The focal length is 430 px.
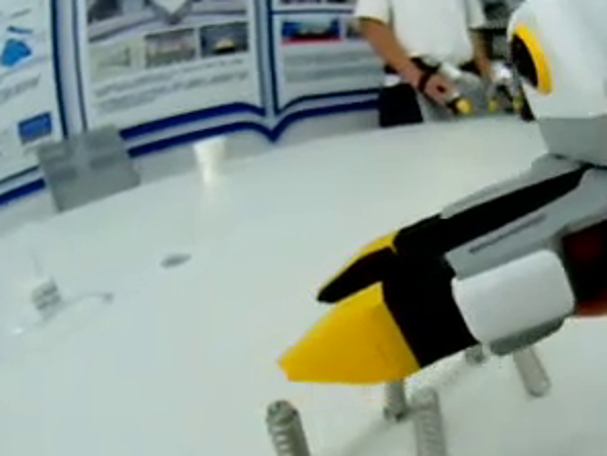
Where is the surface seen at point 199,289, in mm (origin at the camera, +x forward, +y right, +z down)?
(437, -109, 60)

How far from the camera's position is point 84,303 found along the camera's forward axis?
0.449 m

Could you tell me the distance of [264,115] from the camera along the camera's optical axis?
236.4 cm

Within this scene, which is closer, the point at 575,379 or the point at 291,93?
the point at 575,379

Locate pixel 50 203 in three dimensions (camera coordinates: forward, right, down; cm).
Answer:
(190.8, -128.6, -15.6)

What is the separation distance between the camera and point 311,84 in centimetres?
243.5

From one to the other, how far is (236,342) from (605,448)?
272 mm

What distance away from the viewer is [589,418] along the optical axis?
0.623 ft

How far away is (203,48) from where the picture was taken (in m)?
2.082

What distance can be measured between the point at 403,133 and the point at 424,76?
302mm

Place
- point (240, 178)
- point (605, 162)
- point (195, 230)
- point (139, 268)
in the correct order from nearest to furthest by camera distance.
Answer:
point (605, 162)
point (139, 268)
point (195, 230)
point (240, 178)

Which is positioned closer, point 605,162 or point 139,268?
point 605,162

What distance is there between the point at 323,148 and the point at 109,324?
32.19 inches

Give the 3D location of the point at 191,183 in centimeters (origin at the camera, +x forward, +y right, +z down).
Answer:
(95.6, -25.6, -10.3)

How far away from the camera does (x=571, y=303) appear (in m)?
0.104

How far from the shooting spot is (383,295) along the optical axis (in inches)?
5.37

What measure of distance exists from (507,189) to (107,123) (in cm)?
215.4

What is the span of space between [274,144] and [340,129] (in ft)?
1.447

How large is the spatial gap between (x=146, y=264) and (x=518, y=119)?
142.9cm

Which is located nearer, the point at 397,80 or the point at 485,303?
the point at 485,303

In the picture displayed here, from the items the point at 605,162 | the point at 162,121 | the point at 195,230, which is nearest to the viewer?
the point at 605,162

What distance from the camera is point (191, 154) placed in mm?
2230

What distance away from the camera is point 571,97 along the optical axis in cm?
11.0
